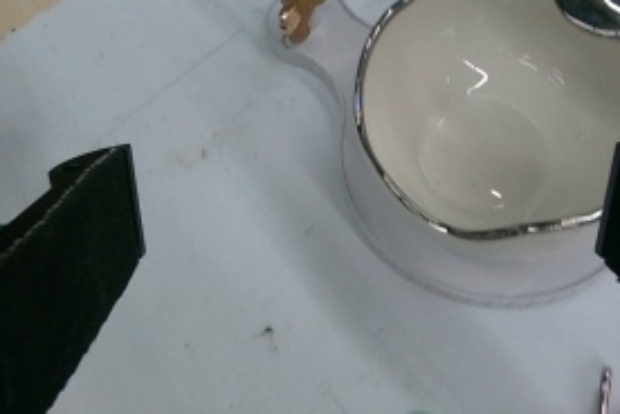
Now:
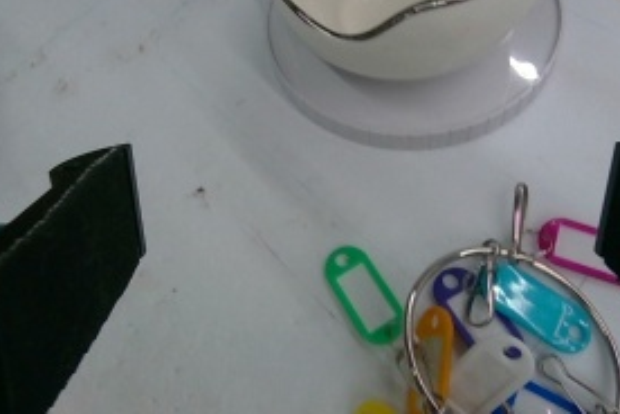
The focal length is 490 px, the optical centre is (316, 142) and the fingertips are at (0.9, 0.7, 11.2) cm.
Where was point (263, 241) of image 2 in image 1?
[334, 397]
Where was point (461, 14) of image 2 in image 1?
[574, 231]
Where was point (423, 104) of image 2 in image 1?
[506, 269]
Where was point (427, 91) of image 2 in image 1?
[515, 264]
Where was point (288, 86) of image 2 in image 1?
[360, 222]
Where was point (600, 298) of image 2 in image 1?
out of view
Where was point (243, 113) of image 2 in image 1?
[312, 243]
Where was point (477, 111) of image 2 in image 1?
[561, 280]
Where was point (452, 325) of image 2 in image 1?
out of view
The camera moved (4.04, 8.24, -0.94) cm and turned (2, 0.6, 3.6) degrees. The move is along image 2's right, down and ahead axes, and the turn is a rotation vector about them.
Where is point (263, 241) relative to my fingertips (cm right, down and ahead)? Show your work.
Same point in image 1: (334, 397)
Lens distortion: small
Without the rotation = (334, 397) rotated by (-2, -0.6, -3.6) degrees = (346, 417)
Shift in y = 417 - 241 = 176 px
Pixels from centre = 417 - 142 = 275 px
Depth = (focal length * move down - pixels from centre * move ahead) / shift = (490 * 8.24 - 275 * (-0.94)) / 176 = (4037.6 - (-258.5)) / 176 = 4296.1 / 176 = 24.4 cm
Right of the camera = (x - centre x) * depth / focal length = (263 - 316) * 24.4 / 490 = -2.6 cm
Down from the camera = (y - centre y) * depth / focal length = (241 - 142) * 24.4 / 490 = 4.9 cm
Offset = (right, down, depth) - fingertips = (-2.6, 4.9, 24.4) - (0.9, 0.7, 11.2) = (-3.5, 4.2, 13.2) cm
Between the fingers? no
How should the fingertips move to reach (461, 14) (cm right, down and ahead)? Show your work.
Same point in image 1: (574, 231)
Lens distortion: small
Without the rotation = (574, 231) rotated by (-2, -0.6, -3.6) degrees = (575, 232)
Shift in y = 232 - 14 = 218 px
Pixels from centre = 232 - 142 = 90 px
Depth = (focal length * move down - pixels from centre * move ahead) / shift = (490 * 8.24 - 90 * (-0.94)) / 218 = (4037.6 - (-84.6)) / 218 = 4122.2 / 218 = 18.9 cm
Right of the camera = (x - centre x) * depth / focal length = (461 - 316) * 18.9 / 490 = 5.6 cm
Down from the camera = (y - centre y) * depth / focal length = (14 - 142) * 18.9 / 490 = -4.9 cm
Offset = (right, down, depth) - fingertips = (5.6, -4.9, 18.9) - (0.9, 0.7, 11.2) = (4.7, -5.6, 7.7) cm
Between the fingers? no
